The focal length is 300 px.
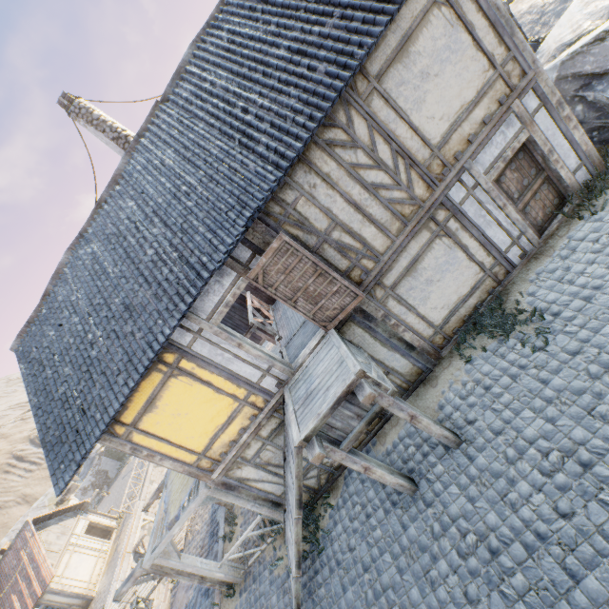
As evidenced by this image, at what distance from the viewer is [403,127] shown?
19.2ft

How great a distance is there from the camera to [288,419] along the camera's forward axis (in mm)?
6590

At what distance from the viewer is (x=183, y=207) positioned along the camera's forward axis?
6.18m

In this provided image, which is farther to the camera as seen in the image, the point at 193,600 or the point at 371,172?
the point at 193,600

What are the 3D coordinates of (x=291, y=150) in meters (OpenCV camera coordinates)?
(-0.22, -2.60, 5.15)

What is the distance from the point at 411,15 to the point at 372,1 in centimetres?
82

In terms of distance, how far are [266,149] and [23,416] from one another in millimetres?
94101

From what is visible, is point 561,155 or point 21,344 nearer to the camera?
point 561,155

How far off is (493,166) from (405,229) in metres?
2.24

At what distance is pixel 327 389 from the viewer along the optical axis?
5676 millimetres

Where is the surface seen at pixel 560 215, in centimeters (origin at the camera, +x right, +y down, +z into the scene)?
(599, -208, 711)

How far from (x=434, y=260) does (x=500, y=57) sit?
392 cm

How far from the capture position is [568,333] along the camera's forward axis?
227 inches

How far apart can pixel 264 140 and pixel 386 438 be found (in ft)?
24.2

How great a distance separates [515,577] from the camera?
14.9 ft

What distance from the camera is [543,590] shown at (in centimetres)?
425

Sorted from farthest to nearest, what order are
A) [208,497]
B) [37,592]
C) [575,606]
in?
1. [37,592]
2. [208,497]
3. [575,606]

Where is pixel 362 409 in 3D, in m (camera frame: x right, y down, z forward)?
(1.05, 1.92, 5.57)

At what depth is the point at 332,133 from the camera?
564 cm

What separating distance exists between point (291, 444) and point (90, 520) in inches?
1099

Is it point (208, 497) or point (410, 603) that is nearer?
point (410, 603)

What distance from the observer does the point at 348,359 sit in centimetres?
560

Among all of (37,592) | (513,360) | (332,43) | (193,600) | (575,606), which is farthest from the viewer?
(37,592)
